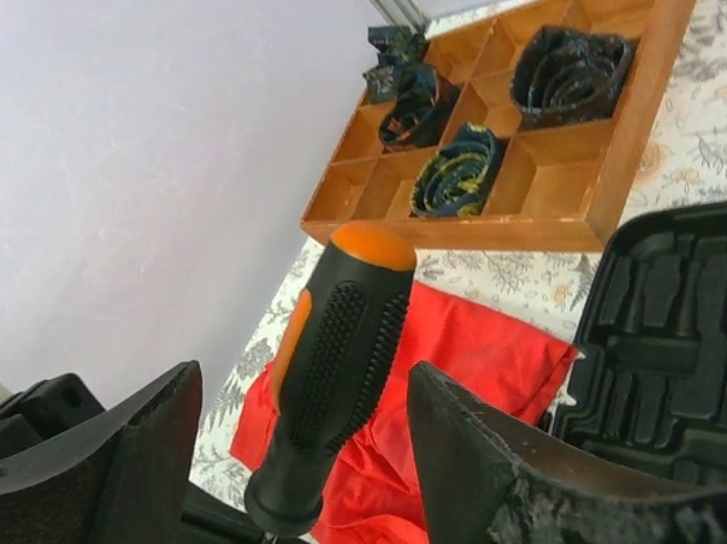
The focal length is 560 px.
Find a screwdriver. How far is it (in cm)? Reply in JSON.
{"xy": [333, 360], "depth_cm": 13.6}
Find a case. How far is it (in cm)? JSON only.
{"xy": [563, 183], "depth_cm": 47.7}
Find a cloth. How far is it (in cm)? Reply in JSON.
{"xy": [513, 364], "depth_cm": 39.8}
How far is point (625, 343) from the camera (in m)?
0.368
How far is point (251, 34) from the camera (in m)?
0.689
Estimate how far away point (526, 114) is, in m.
0.450
